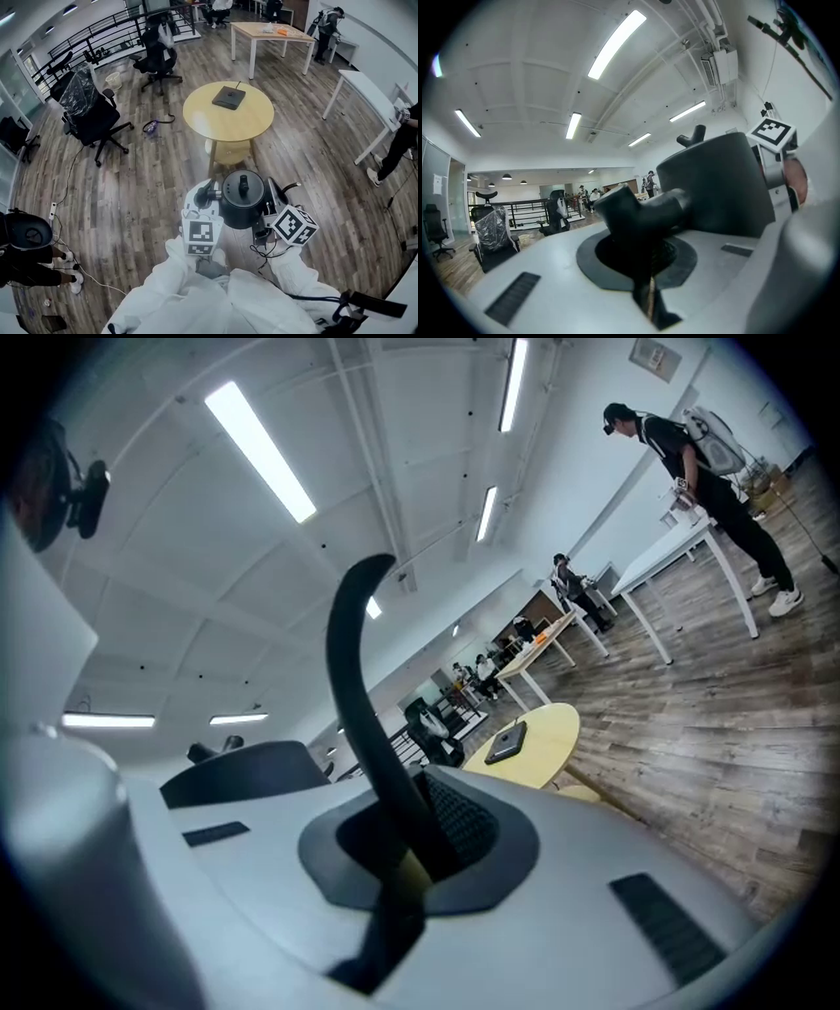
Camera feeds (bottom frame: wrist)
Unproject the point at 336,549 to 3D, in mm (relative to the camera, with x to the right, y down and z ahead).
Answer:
(-1267, -1794, 2592)

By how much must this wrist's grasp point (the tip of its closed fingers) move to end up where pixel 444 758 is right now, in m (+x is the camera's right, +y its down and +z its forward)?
(0.261, 0.920, 1.914)

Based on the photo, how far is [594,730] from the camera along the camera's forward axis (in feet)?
4.12

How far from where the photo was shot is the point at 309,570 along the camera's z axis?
2.59 meters

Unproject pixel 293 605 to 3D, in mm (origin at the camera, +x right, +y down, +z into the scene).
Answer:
(-2164, -1083, 2941)

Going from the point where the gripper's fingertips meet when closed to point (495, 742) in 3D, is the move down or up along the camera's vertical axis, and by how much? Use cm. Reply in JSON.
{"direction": "down", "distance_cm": 27.8}

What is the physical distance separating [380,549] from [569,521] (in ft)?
11.65

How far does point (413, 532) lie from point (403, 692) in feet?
13.79

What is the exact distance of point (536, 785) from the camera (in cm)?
42.9

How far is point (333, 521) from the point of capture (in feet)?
7.04

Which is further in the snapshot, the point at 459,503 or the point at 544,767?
the point at 459,503

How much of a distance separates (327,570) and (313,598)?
2.126 feet

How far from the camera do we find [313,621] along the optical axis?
3.54m

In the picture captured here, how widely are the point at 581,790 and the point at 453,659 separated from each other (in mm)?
5247

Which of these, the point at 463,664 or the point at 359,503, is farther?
the point at 463,664

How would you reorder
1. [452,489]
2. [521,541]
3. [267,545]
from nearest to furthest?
[267,545], [452,489], [521,541]

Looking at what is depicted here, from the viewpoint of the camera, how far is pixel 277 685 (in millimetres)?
4060

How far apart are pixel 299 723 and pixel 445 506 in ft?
18.35

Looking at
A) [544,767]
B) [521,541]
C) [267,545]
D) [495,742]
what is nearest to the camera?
[544,767]

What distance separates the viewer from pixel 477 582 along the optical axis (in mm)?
4464

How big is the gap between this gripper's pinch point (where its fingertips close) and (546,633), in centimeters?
254.0

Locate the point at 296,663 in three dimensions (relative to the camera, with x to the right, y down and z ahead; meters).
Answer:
(-2.797, -0.134, 4.060)

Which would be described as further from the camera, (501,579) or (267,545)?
(501,579)

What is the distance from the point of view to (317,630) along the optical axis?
3.77 m

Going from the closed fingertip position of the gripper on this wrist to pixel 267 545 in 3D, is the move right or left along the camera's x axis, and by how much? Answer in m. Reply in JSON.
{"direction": "left", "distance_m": 1.888}

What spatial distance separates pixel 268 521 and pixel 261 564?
62.4 centimetres

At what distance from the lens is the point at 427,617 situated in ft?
14.61
